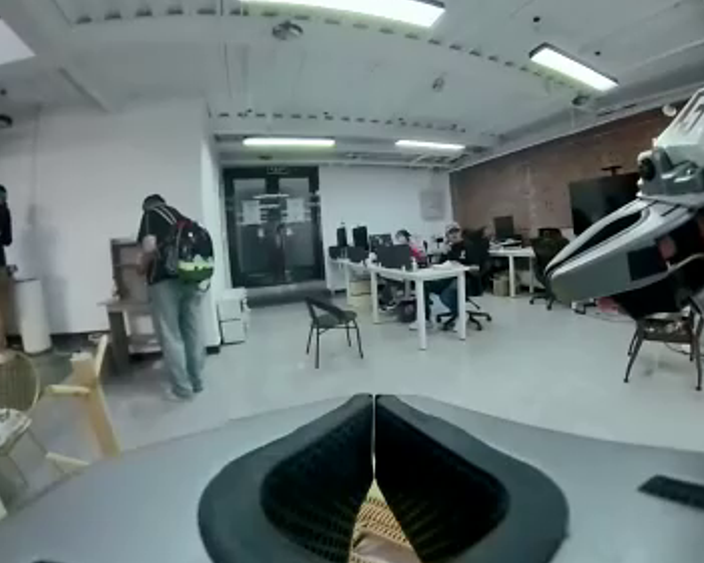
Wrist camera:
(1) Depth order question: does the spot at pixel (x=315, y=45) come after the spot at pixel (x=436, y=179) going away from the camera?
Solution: no
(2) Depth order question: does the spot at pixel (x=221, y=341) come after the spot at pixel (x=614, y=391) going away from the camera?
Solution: yes
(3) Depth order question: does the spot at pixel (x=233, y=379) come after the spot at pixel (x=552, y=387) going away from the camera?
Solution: yes
